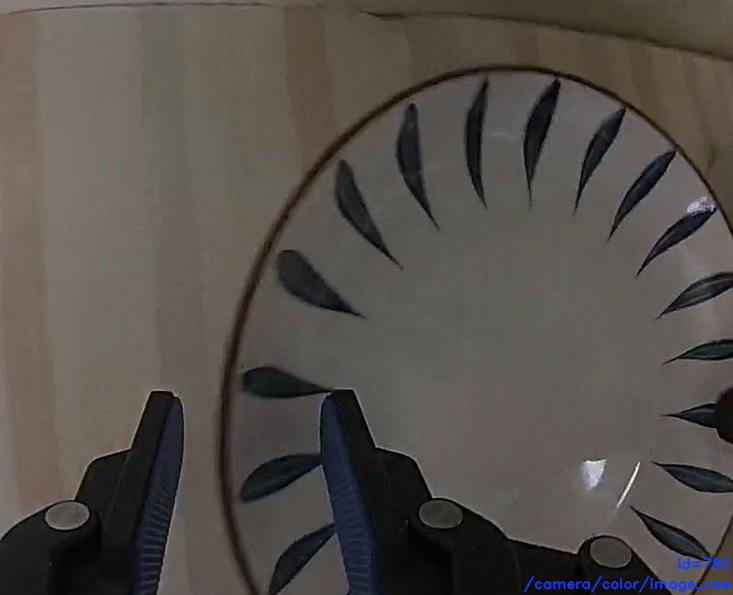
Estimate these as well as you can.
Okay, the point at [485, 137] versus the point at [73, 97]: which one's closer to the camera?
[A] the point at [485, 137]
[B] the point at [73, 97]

B

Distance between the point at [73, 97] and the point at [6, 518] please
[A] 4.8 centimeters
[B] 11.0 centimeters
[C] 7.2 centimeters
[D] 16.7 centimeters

B

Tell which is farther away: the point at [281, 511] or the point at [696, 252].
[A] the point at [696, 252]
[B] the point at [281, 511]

A

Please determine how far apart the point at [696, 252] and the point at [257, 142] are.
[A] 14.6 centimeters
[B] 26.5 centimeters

A

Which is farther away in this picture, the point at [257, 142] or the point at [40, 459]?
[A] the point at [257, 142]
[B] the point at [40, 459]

A

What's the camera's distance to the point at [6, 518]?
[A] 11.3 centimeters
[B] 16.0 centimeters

A

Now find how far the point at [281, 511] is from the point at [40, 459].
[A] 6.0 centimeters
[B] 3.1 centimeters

A

